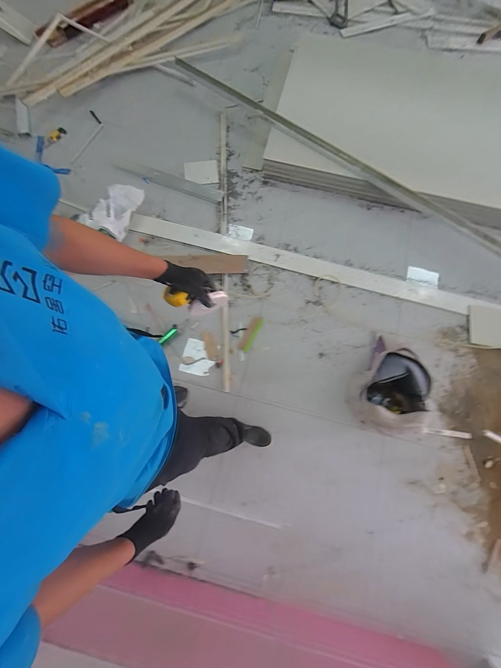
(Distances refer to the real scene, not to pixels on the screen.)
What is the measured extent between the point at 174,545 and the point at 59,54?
2550 mm

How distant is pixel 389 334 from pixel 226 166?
1.395m

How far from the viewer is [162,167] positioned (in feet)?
5.120

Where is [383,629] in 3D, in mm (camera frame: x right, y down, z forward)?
(534, 1190, 1009)

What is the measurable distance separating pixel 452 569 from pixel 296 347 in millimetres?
1134

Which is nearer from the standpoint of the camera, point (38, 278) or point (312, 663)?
point (38, 278)

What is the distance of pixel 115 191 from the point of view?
4.113 feet

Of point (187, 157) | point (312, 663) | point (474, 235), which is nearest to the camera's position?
point (312, 663)

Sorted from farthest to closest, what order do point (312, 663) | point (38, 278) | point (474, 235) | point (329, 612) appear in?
point (474, 235), point (329, 612), point (312, 663), point (38, 278)

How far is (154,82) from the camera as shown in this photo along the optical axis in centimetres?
146.8

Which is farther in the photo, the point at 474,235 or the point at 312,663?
the point at 474,235

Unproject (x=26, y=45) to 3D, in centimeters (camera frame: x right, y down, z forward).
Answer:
(-117.5, -151.1, 131.5)

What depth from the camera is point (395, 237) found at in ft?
4.580

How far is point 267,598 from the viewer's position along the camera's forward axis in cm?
105.7

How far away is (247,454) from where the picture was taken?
1.258 meters

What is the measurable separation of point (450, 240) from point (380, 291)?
421 mm

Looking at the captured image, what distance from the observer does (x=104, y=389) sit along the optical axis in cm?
26.2

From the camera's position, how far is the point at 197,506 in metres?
1.160

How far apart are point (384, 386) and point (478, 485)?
576 millimetres

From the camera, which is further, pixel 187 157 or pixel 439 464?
pixel 187 157

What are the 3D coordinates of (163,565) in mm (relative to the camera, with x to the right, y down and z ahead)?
(-376, 998, 1081)

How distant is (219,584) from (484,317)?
1.764 m

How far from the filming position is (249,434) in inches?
46.21
